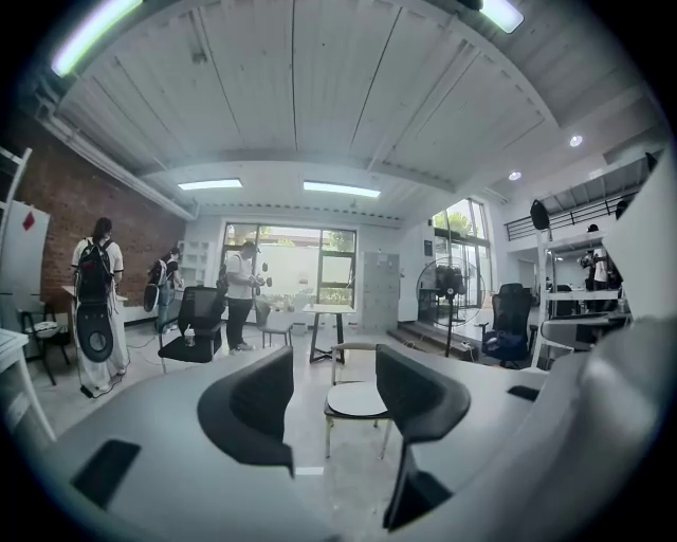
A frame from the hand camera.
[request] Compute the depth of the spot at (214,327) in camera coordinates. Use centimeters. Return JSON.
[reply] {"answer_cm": 173}
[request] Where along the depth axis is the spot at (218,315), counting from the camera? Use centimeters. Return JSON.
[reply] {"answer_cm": 205}
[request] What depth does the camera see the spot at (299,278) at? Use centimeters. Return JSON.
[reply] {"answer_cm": 511}
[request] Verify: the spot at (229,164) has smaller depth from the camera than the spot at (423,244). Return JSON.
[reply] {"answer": true}
